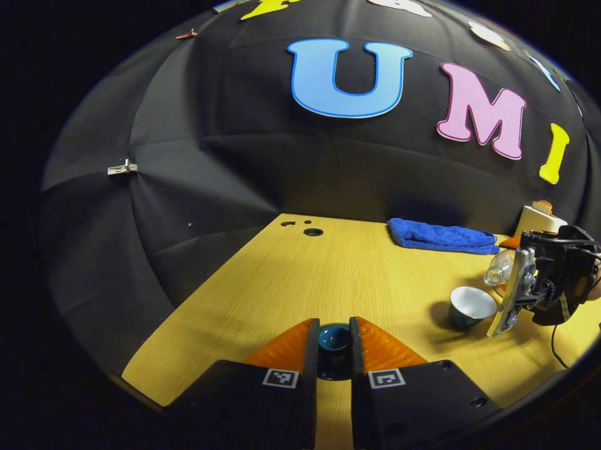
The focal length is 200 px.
nearer the camera, the pale wooden worktop at x=330, y=280 or the surface at x=414, y=190	the pale wooden worktop at x=330, y=280
the surface at x=208, y=115 vs the surface at x=181, y=252 closest	the surface at x=208, y=115
camera range to the surface at x=442, y=163	43.2 centimetres
